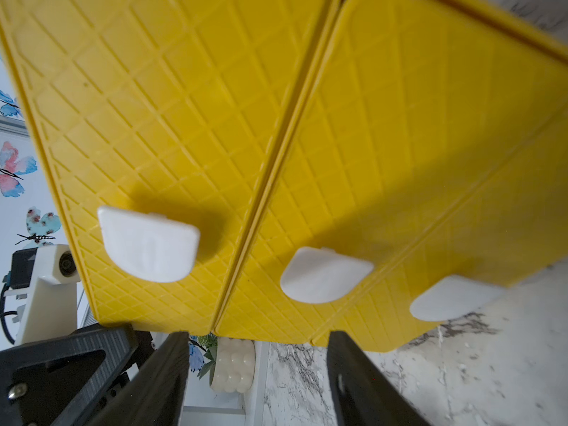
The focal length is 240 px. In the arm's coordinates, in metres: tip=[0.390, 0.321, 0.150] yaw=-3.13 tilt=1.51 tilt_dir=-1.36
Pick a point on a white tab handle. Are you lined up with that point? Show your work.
White tab handle: at (149, 244)
Where the gripper would land if lowered vertically: (524, 388)
Error right in the picture ≈ 0.023 m, after correcting for the viewing angle (in raw pixels, the point is left of the landing spot)
Error up in the picture ≈ 0.019 m
Picture right, in the arm's axes = (cos(yaw), sin(yaw)) = (cos(-3.13), sin(-3.13)) = (-1.000, -0.012)
Picture up, in the arm's axes = (-sin(yaw), cos(yaw)) = (0.012, -1.000)
Move = error right * picture right + error up * picture up = 0.023 * (-1.000, -0.012) + 0.019 * (0.012, -1.000) = (-0.023, -0.019) m
New position = tip + move = (0.390, 0.321) + (-0.023, -0.019) = (0.367, 0.302) m
Distance to move = sqrt((-0.023)^2 + (-0.019)^2) = 0.030 m
Lined up (within 0.02 m)? 0.030 >= 0.02, so no
